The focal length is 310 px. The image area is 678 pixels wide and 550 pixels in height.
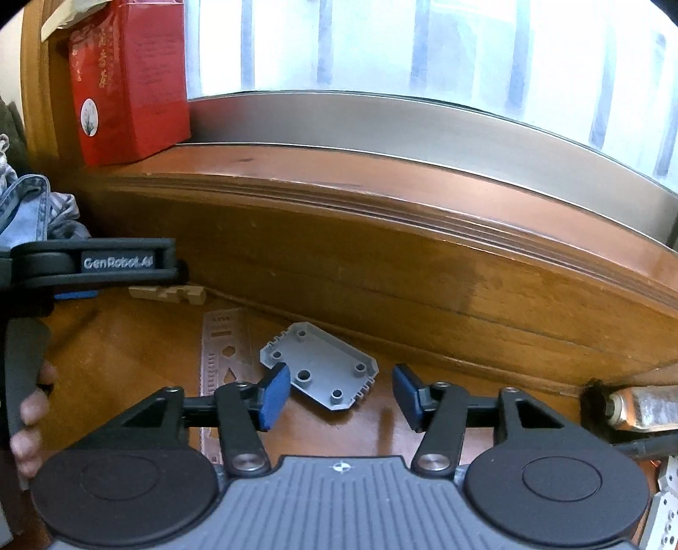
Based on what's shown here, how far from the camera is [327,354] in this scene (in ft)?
0.644

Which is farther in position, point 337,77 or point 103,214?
point 337,77

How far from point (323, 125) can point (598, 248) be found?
251 millimetres

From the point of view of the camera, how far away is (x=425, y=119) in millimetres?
234

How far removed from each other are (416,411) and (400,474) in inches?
1.69

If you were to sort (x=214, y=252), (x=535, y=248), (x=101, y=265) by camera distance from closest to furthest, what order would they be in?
(x=101, y=265) → (x=535, y=248) → (x=214, y=252)

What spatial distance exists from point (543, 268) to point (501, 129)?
14.6 centimetres

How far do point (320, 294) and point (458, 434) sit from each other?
0.148 m

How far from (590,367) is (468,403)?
15.2cm

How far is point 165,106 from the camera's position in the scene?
244mm

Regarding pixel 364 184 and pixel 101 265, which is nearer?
pixel 101 265

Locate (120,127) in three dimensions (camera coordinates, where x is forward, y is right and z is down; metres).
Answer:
(0.218, -0.217, -0.164)

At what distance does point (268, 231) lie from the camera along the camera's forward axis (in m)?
0.190

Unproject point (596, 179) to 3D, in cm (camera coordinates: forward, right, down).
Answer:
(19.8, 22.4, -10.3)

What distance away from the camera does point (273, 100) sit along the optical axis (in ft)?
0.879

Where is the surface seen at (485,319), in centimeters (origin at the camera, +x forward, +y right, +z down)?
(17.3, 8.4, 1.5)

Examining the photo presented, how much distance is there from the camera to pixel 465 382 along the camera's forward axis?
0.621 ft

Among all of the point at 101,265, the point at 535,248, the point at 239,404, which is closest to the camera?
the point at 239,404

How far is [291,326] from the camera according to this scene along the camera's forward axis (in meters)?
0.210

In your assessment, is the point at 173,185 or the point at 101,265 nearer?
the point at 101,265

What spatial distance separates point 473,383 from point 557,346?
0.061 meters

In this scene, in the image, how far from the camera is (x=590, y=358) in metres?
0.158

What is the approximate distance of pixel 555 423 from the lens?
0.210ft
